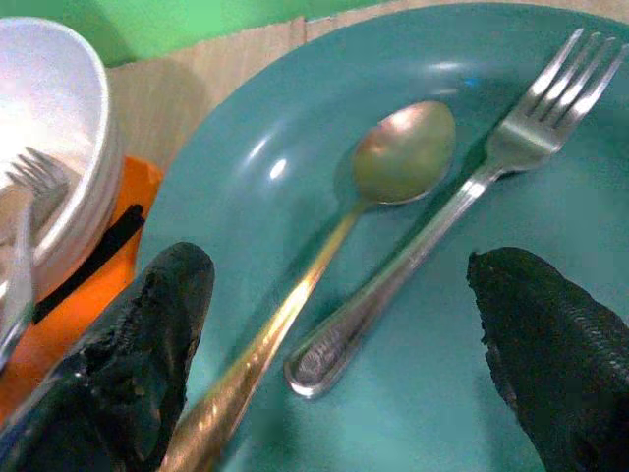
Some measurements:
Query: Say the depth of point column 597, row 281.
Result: 12.6 cm from the camera.
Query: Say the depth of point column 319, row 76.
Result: 17.6 cm from the camera.
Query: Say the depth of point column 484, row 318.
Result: 9.5 cm from the camera.
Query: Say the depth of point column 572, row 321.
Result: 6.6 cm from the camera.
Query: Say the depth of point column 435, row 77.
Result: 16.6 cm from the camera.
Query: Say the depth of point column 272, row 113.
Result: 17.6 cm from the camera.
